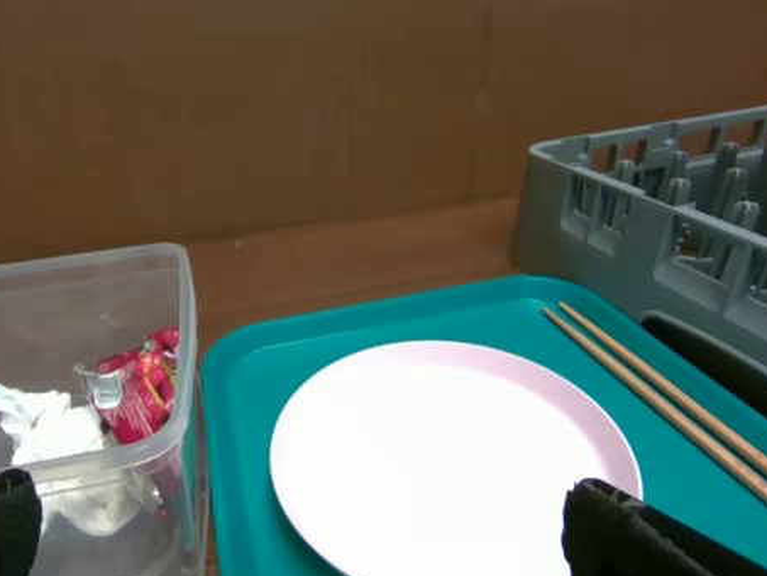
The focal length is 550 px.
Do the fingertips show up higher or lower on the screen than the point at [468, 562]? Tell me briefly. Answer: The fingertips are higher in the image.
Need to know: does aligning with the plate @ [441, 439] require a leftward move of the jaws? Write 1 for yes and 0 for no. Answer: 0
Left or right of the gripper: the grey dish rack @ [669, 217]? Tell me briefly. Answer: That's right.
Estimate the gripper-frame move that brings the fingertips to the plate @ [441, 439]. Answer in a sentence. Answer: The gripper should go 78 mm to the right, 134 mm down and 178 mm forward.
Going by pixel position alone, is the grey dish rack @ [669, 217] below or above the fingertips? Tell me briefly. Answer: In the photo, the grey dish rack @ [669, 217] is above the fingertips.
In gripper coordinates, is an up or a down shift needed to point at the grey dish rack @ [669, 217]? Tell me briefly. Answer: Go down.
